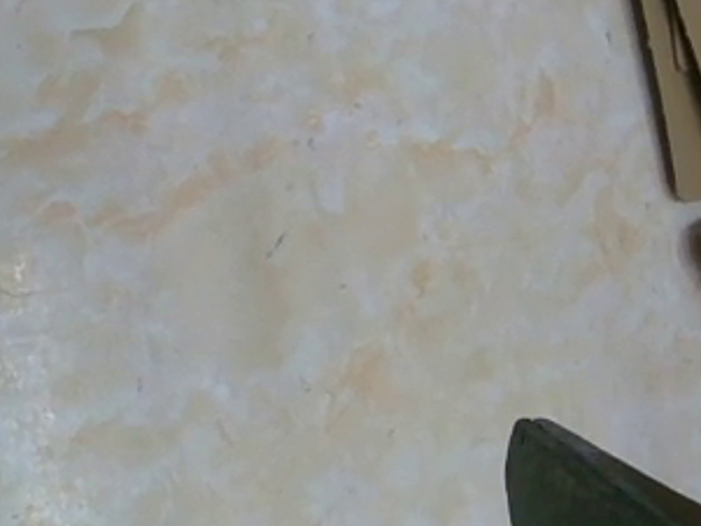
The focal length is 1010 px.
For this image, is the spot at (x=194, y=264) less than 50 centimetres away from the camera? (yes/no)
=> Yes
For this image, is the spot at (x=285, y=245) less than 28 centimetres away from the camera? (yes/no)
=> No
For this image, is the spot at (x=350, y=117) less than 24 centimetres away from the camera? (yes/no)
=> No
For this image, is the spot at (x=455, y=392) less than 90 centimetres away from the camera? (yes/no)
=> Yes
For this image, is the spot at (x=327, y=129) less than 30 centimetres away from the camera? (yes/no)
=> No
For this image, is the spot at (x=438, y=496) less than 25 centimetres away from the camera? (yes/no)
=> No
